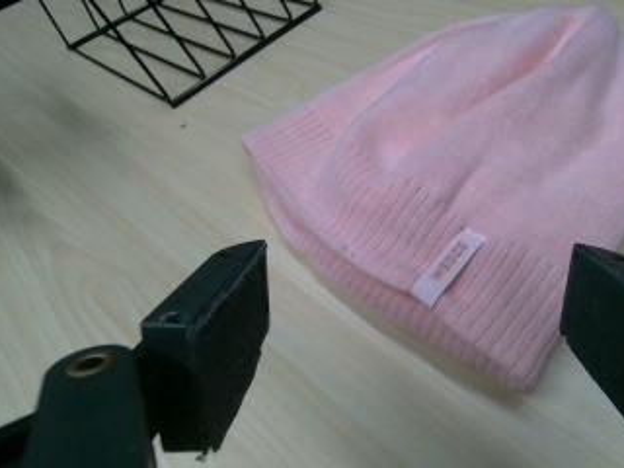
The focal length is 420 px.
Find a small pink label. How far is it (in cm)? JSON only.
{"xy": [447, 266], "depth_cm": 16.1}
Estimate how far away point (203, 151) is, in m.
0.273
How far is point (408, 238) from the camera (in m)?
0.173
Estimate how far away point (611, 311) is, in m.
0.080
